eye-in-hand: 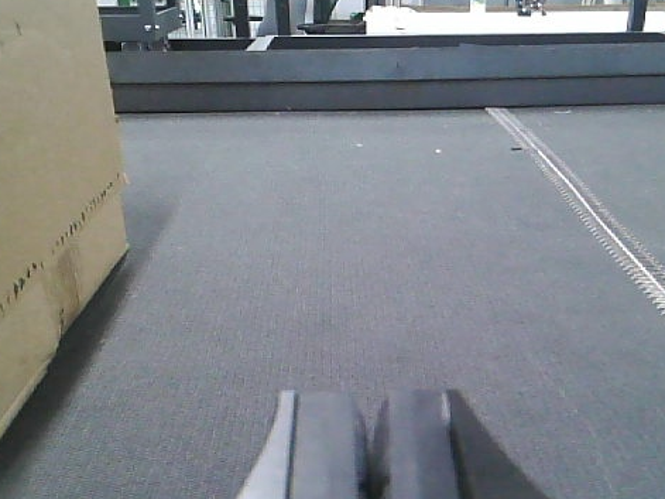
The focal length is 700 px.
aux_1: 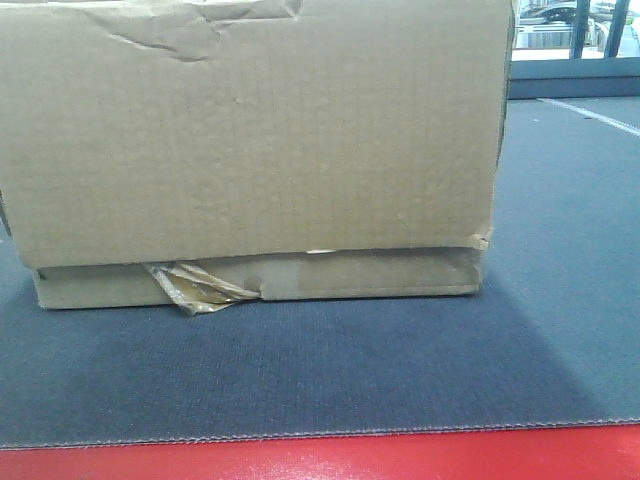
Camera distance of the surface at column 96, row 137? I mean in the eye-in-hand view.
It's about 47.5 cm away.
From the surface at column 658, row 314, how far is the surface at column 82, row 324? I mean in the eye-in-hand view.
Best guess: 36.1 cm.
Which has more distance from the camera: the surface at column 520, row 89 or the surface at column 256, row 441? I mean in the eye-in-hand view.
I'd go with the surface at column 520, row 89.
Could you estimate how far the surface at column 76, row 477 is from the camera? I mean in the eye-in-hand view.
It's about 31.8 cm away.
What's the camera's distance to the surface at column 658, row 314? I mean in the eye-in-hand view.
Approximately 43.4 cm.
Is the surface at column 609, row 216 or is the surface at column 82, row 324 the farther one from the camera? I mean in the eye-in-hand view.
The surface at column 609, row 216.
